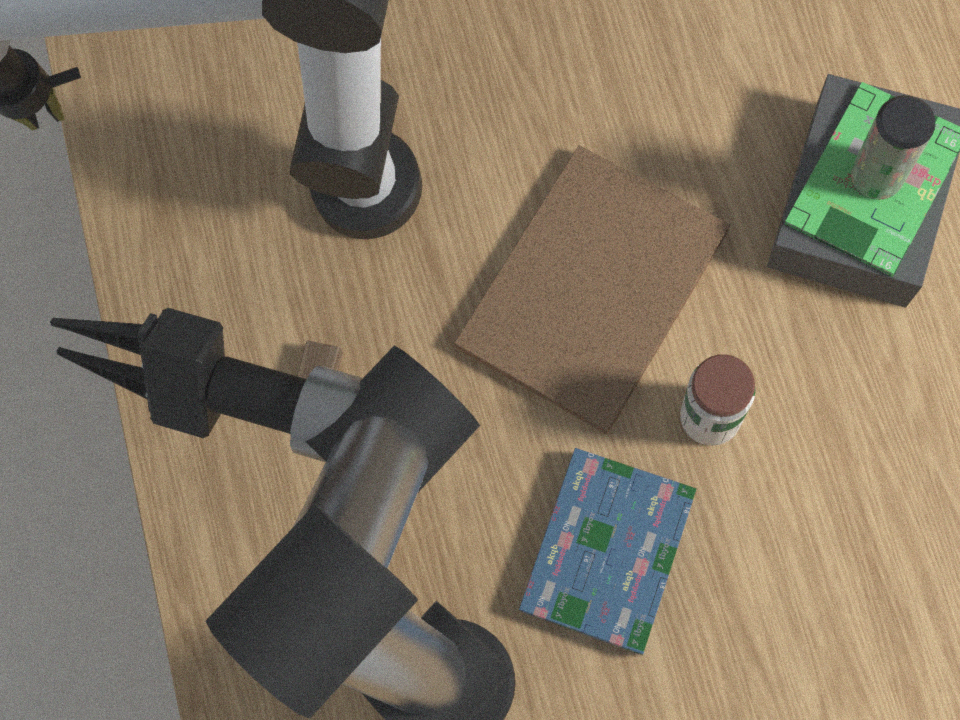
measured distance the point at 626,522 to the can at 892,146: 0.4 m
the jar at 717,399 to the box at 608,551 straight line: 0.2 m
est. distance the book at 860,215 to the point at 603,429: 0.3 m
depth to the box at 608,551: 1.3 m
